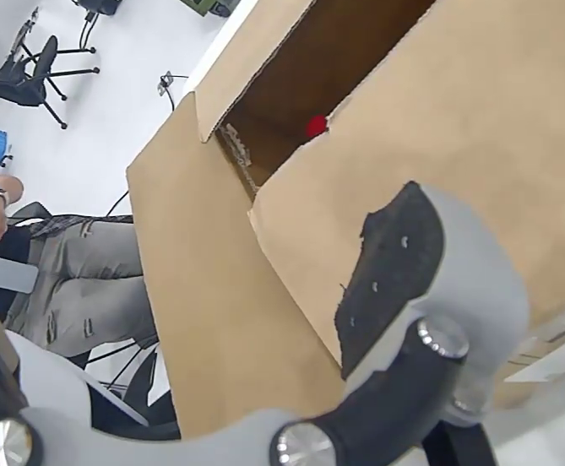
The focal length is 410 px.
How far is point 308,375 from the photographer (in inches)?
8.68

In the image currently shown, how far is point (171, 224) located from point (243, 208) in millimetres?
81

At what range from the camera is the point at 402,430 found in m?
0.07

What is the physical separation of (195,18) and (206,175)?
2065 mm

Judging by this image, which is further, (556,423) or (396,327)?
(556,423)

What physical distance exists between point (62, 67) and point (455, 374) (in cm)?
393.7

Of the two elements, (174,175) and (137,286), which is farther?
(137,286)

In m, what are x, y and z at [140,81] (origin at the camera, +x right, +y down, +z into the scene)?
(-0.863, -0.913, 2.274)

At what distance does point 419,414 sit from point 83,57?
385.9 cm

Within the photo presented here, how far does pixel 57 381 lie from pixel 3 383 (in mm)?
501

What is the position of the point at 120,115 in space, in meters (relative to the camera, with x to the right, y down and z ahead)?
(-1.008, -0.714, 2.312)

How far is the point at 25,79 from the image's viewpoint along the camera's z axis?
2652 mm

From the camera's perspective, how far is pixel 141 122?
2088 millimetres

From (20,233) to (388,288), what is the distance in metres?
1.18

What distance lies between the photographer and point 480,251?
8.9 cm

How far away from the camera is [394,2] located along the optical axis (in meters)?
0.39

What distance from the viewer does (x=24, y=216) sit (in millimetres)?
1079

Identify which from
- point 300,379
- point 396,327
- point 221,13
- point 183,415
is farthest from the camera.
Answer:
point 221,13

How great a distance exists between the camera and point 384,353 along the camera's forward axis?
0.08m

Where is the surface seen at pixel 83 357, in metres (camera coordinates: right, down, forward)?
(-0.493, 0.321, 0.952)

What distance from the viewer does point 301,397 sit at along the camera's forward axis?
220 millimetres

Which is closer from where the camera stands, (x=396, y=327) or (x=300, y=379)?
(x=396, y=327)

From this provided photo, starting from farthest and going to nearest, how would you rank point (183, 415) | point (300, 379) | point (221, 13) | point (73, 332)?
point (221, 13) > point (73, 332) > point (183, 415) > point (300, 379)
